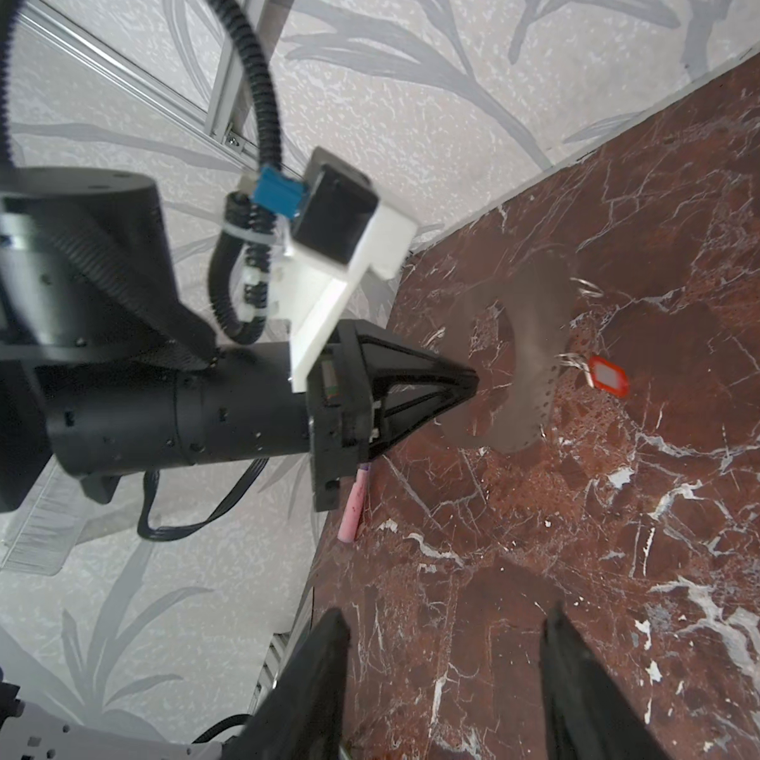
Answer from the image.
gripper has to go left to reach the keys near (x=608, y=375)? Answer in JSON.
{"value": false}
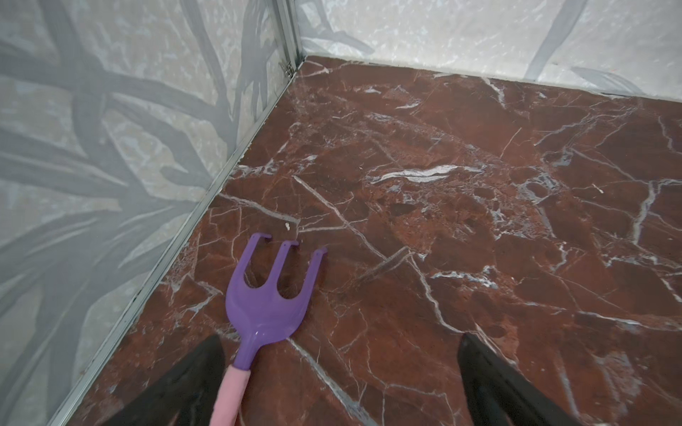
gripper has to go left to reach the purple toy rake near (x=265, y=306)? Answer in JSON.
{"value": true}
